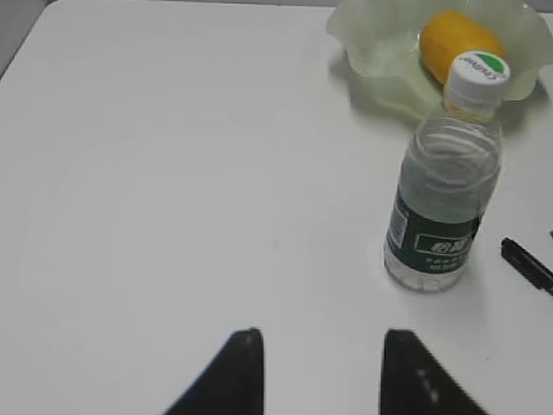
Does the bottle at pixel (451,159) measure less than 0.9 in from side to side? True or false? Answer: False
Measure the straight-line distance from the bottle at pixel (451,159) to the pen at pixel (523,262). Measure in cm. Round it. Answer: They're about 13 cm apart.
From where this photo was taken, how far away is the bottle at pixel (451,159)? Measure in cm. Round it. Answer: About 34 cm.
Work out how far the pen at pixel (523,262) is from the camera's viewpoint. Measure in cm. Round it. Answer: Close to 43 cm.
